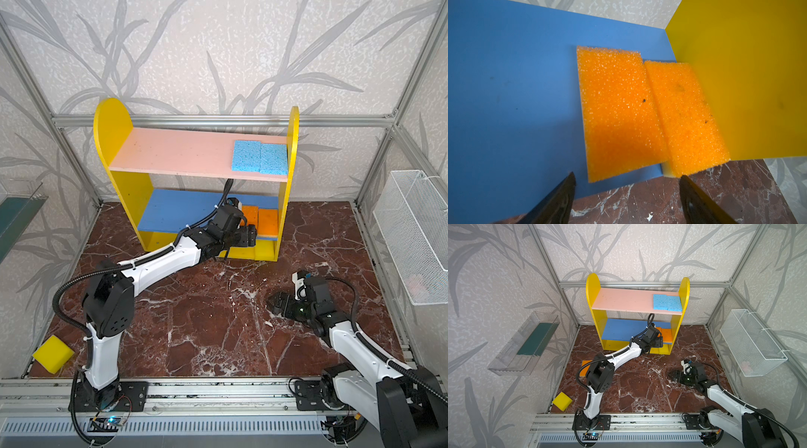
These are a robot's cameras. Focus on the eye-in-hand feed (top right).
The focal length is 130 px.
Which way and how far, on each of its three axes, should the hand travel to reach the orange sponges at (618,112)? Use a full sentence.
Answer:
Getting the fingertips onto the orange sponges at (618,112) requires moving 0.6 centimetres left, 3.6 centimetres up and 3.9 centimetres forward.
